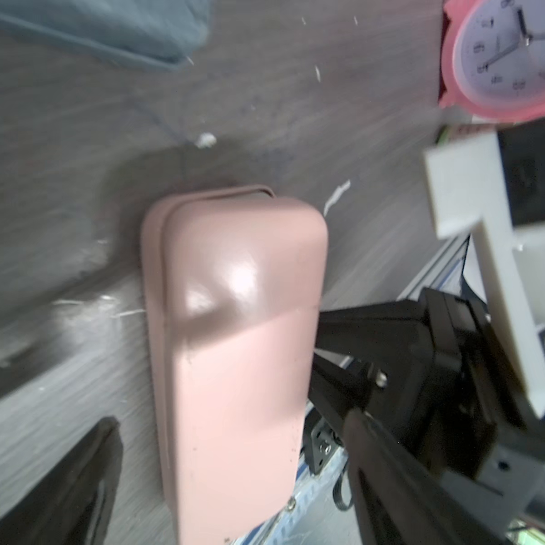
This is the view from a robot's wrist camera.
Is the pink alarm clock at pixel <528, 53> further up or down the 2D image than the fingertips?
The pink alarm clock at pixel <528, 53> is further up in the 2D image.
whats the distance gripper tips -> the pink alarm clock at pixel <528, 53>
13.1 in from the fingertips.
